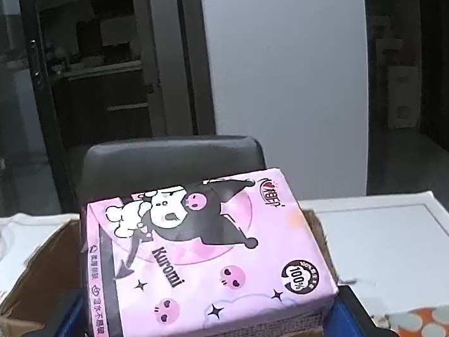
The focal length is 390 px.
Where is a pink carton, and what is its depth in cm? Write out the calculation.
Pixel: (218, 264)
Opposite edges: (86, 291), (317, 245)
Apparent size = √((317 − 86)² + (291 − 245)²) = 236 px
True size ≈ 6.6 cm
Distance = focal length × true size ÷ apparent size = 390 × 6.6 ÷ 236 = 10.9 cm
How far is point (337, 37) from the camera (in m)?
1.283
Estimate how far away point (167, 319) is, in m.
0.098
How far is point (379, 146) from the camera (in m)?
2.943
